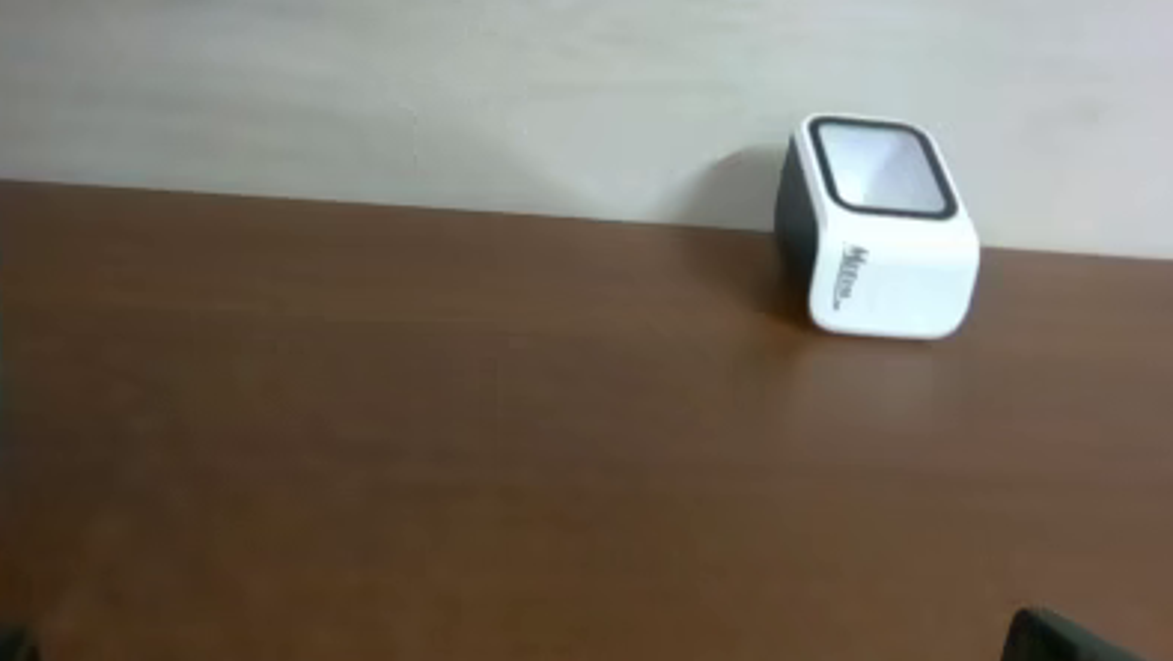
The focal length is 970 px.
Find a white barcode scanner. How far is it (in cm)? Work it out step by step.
Position in the image: (873, 224)
Edge pixels: (775, 219), (973, 235)
Size in the image = √((973 - 775)² + (235 - 219)²) = 199 px
Actual size ≈ 11.2 cm
Depth = focal length · actual size / size in the image = 970 · 11.2 / 199 = 54.6 cm
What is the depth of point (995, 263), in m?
0.64
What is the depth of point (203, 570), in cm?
33.8
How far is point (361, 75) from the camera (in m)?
0.59
